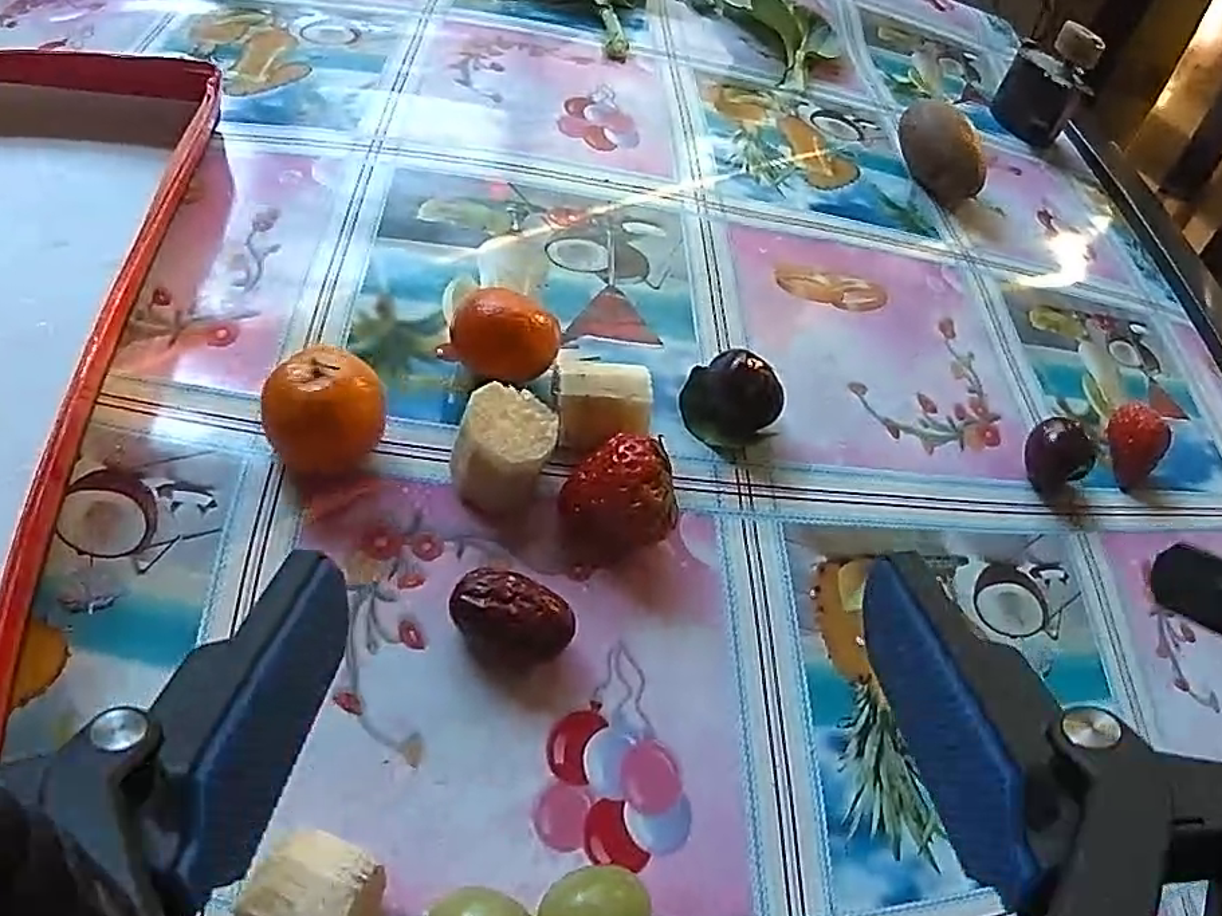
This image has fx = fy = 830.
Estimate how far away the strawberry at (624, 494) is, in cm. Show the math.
Actual size ≈ 3.0 cm
Opposite edges: (586, 456), (665, 535)
Size in the image = √((665 − 586)² + (535 − 456)²) = 112 px
Depth = focal length × actual size ÷ size in the image = 830 × 3.0 ÷ 112 = 22.2 cm
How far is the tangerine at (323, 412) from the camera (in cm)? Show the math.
Actual size ≈ 3.6 cm
Opposite edges: (323, 345), (323, 475)
Size in the image = 475 − 345 = 130 px
Depth = focal length × actual size ÷ size in the image = 830 × 3.6 ÷ 130 = 23.0 cm
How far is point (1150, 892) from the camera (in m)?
0.048
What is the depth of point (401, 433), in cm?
24.3
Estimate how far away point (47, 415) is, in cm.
20.8
